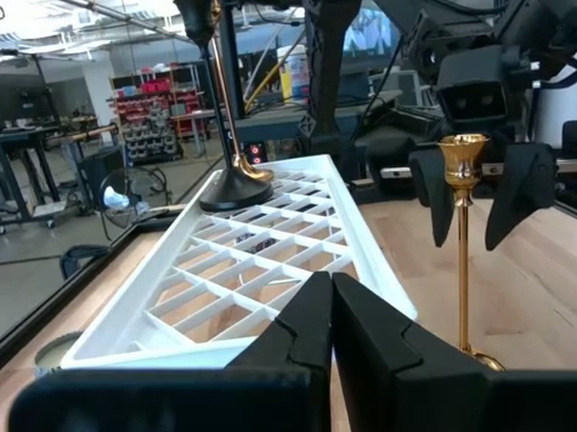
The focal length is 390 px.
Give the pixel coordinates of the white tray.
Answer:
(255,260)

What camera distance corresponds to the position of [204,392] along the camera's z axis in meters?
0.04

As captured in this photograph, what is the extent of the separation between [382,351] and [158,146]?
4.50 m

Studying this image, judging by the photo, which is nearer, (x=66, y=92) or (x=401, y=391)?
(x=401, y=391)

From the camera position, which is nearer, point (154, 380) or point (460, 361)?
point (154, 380)

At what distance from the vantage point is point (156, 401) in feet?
0.12

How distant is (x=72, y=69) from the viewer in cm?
412.0

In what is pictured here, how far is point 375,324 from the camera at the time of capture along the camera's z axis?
0.238ft

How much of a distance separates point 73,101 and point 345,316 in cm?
484.8

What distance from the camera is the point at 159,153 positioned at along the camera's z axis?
4.29m

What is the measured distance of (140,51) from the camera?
13.756ft

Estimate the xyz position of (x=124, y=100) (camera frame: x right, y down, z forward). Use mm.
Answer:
(-1714, -1213, 4135)

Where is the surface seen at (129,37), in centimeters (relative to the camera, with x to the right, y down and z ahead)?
(-166.7, -187.8, 413.8)

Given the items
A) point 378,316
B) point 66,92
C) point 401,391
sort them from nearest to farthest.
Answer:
point 401,391
point 378,316
point 66,92

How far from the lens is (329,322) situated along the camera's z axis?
7.5 cm

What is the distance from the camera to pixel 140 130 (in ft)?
13.78

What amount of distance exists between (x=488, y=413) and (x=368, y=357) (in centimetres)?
3.5
